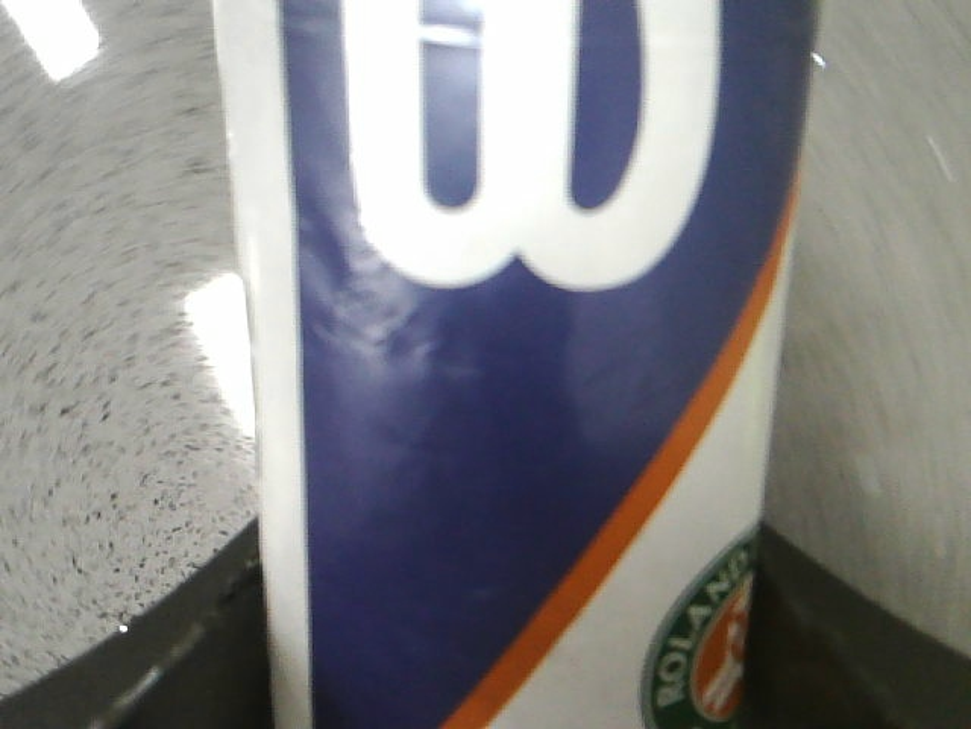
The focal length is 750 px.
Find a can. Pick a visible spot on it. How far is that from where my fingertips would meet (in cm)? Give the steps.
Where the fingertips would meet: at (499, 552), depth ≈ 11.7 cm
Can: at (513, 211), depth ≈ 6.2 cm
Ahead = object depth − fingertip depth = 6.2 − 11.7 = -5.5 cm
Right of the fingertips ≈ 0.0 cm
Down from the fingertips ≈ -4.3 cm
Total distance = √(ahead² + right² + down²) = √((-5.5)² + 0.0² + (-4.3)²) = 7.0 cm
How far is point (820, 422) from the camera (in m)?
0.228
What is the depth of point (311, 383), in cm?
6.8
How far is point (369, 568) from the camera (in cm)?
7.0
